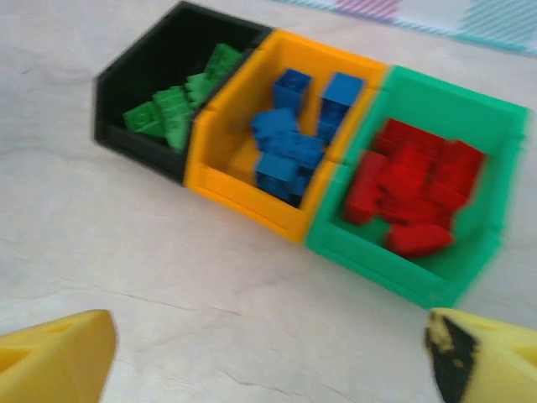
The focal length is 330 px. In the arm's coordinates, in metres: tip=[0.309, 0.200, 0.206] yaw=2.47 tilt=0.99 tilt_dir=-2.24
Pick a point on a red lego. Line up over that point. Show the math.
Red lego: pixel (364, 193)
Spot straight below the gripper: (274, 371)
Offset right in the image ≈ 0.083 m
Offset up in the image ≈ 0.138 m
Image right, in the arm's axes = (cos(yaw), sin(yaw)) = (cos(2.47), sin(2.47)) = (-0.783, 0.622)
Image up, in the arm's axes = (-sin(yaw), cos(yaw)) = (-0.622, -0.783)
Move = offset right × image right + offset up × image up = 0.083 × (-0.783, 0.622) + 0.138 × (-0.622, -0.783) = (-0.151, -0.056) m
New position = tip + move = (0.309, 0.200) + (-0.151, -0.056) = (0.158, 0.144) m
Distance to move = √((-0.151)² + (-0.056)²) = 0.161 m
Lined up to begin with (within 0.02 m)? 0.161 ≥ 0.02, so no
